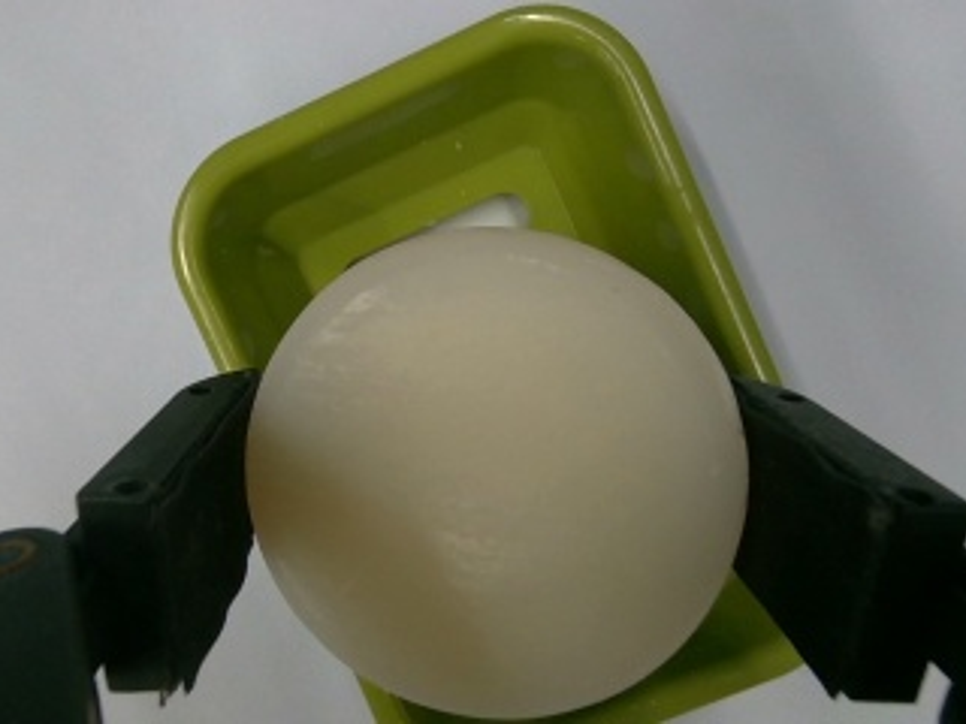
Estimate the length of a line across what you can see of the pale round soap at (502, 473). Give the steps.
Actual span ≈ 6.1 cm
Endpoints: (249, 473), (744, 473)
Span in the image = 744 - 249 = 495 px
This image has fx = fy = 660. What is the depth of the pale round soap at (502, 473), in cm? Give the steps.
Depth = focal length · actual span / span in the image = 660 · 6.1 / 495 = 8.1 cm
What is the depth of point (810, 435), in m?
0.08
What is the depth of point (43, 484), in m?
0.16
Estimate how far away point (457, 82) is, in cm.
12.0
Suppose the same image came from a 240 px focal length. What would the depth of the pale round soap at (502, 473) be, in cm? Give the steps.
Depth = focal length · actual span / span in the image = 240 · 6.1 / 495 = 3.0 cm
